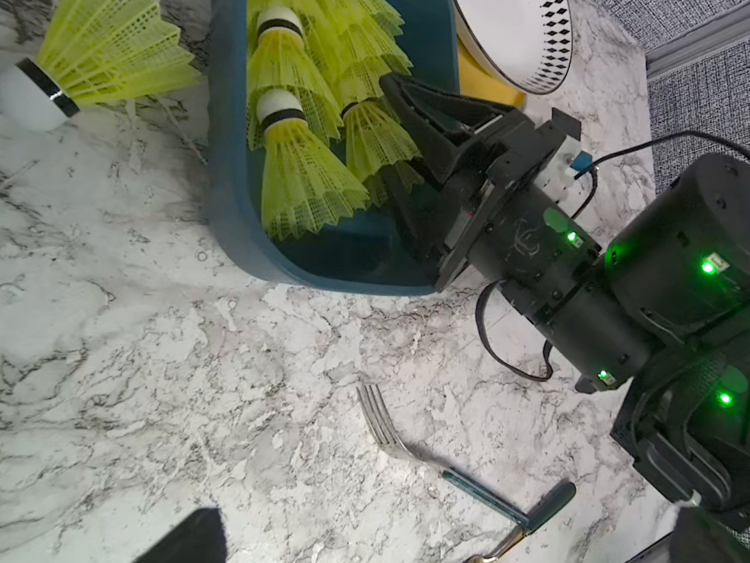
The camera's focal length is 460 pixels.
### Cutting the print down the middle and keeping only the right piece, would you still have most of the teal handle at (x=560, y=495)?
Yes

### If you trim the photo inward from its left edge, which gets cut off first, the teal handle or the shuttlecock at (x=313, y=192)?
The shuttlecock

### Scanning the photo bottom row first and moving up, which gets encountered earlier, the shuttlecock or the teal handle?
The teal handle

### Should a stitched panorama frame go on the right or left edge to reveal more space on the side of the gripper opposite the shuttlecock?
Right

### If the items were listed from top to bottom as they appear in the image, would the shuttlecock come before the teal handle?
Yes

